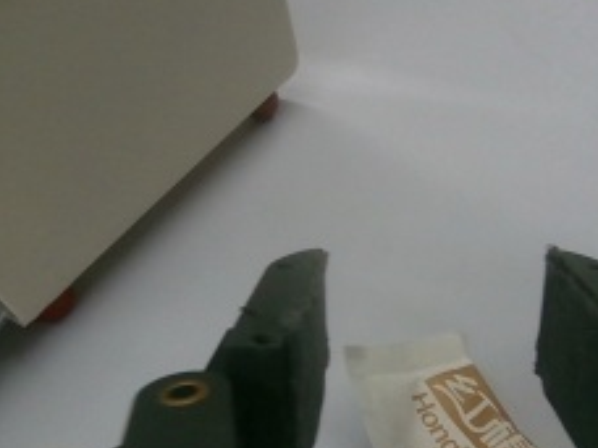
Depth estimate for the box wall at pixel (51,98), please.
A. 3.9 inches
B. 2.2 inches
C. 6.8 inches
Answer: C
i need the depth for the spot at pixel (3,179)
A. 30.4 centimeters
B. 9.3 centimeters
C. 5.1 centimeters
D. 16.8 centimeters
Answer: D
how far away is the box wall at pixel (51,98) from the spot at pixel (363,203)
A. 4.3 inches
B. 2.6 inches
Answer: A
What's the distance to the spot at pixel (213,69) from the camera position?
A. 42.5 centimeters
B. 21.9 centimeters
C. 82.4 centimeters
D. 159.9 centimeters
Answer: B
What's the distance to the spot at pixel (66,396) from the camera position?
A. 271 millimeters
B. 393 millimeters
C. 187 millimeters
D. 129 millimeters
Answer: C
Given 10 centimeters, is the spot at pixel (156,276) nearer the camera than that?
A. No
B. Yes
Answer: A
